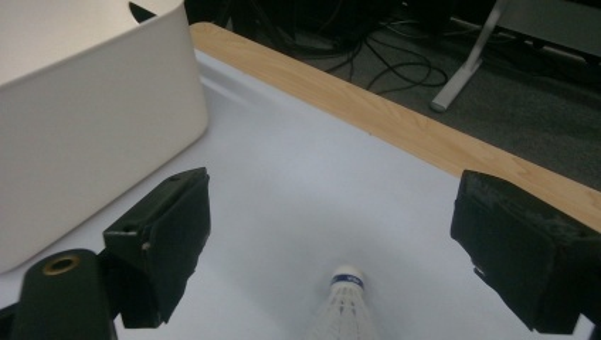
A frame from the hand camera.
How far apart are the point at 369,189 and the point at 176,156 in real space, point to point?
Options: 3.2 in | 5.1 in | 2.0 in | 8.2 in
8.2 in
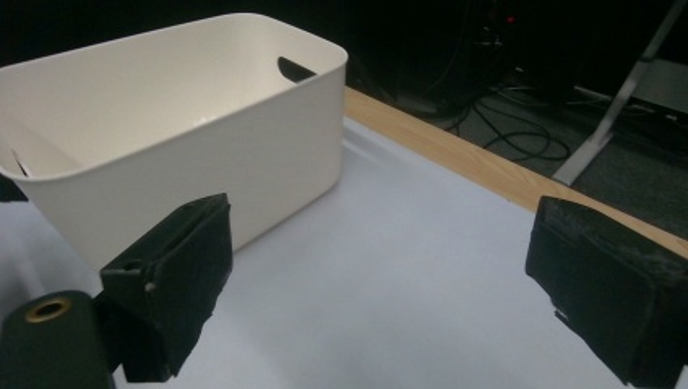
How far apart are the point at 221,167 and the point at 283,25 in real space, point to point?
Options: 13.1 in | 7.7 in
7.7 in
